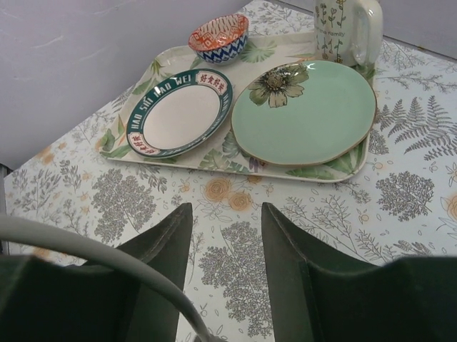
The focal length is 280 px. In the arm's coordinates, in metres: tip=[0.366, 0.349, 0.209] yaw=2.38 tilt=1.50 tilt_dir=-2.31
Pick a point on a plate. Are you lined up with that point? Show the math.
Plate: at (303, 113)
Spot straight below the gripper: (284, 293)
Gap right in the picture ≈ 0.059 m
Gap up in the picture ≈ 0.236 m
Picture right, in the arm's axes = (cos(yaw), sin(yaw)) = (cos(2.38), sin(2.38)) = (-0.724, 0.690)
Picture up, in the arm's axes = (-sin(yaw), cos(yaw)) = (-0.690, -0.724)
Move = gap right × picture right + gap up × picture up = 0.059 × (-0.724, 0.690) + 0.236 × (-0.690, -0.724) = (-0.206, -0.130) m
Target = tip + move = (0.366, 0.349) + (-0.206, -0.130) = (0.160, 0.219) m
Length of the move = √((-0.206)² + (-0.130)²) = 0.244 m
Lined up (within 0.02 m)? 0.244 ≥ 0.02, so no
